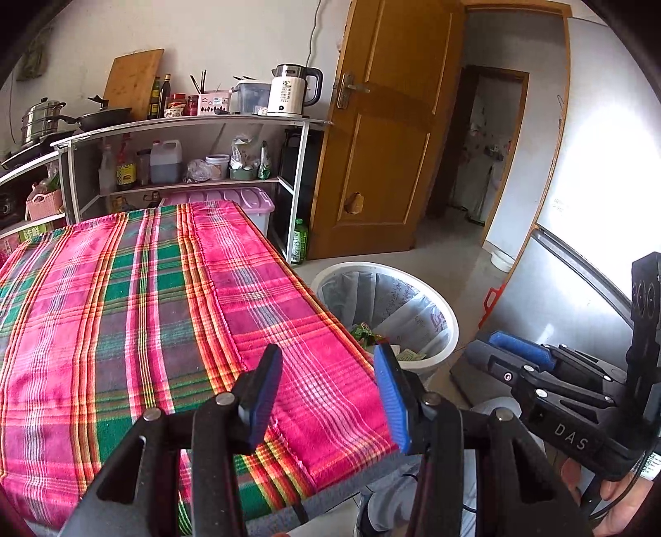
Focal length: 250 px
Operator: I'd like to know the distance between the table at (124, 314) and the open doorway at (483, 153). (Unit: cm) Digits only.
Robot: 386.0
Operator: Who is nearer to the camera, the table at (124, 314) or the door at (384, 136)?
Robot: table
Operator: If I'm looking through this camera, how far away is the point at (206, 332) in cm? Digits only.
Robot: 22.2
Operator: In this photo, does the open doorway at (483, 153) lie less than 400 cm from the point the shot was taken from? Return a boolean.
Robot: True
